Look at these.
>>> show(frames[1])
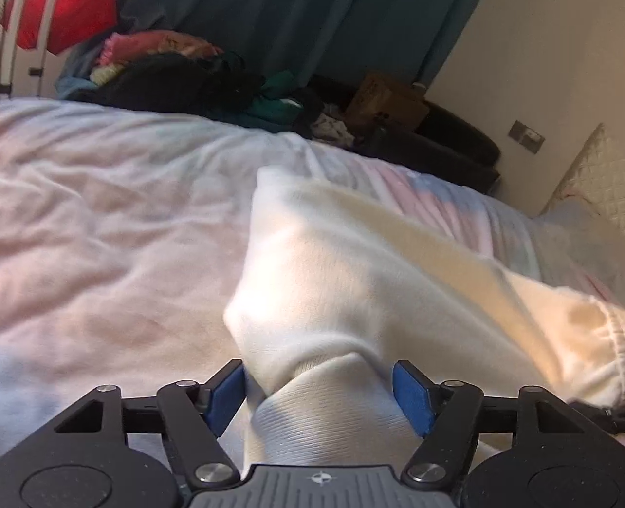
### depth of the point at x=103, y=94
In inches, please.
31.2 inches

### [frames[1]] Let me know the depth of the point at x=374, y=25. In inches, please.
56.0 inches

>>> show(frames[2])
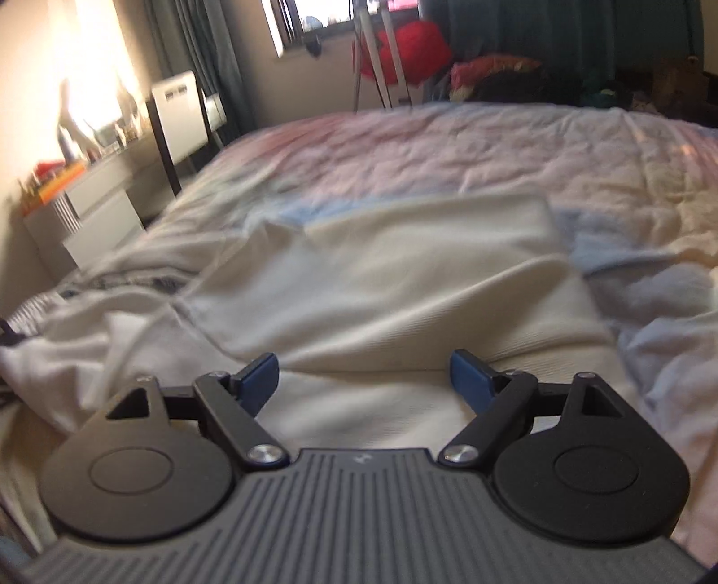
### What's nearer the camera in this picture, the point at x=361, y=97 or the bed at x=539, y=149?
the bed at x=539, y=149

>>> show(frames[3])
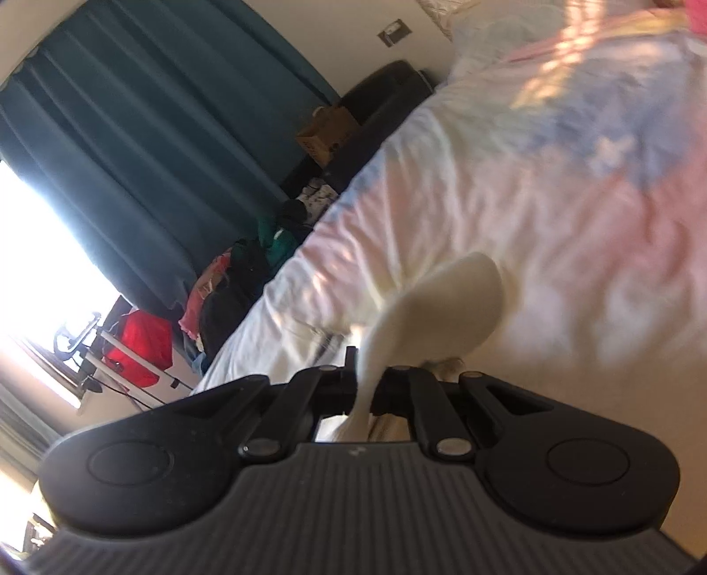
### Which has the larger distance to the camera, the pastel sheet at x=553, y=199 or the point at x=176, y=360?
the point at x=176, y=360

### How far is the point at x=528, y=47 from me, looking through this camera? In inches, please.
19.8 inches

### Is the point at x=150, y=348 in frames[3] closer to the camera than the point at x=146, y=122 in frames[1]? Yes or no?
no

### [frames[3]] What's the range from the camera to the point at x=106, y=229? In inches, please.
47.1 inches

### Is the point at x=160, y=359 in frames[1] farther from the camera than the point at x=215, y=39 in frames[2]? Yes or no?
no

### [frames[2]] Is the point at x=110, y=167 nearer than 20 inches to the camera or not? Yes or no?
no

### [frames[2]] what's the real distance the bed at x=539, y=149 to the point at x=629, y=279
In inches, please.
10.2 inches

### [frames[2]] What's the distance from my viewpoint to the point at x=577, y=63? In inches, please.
41.5 inches

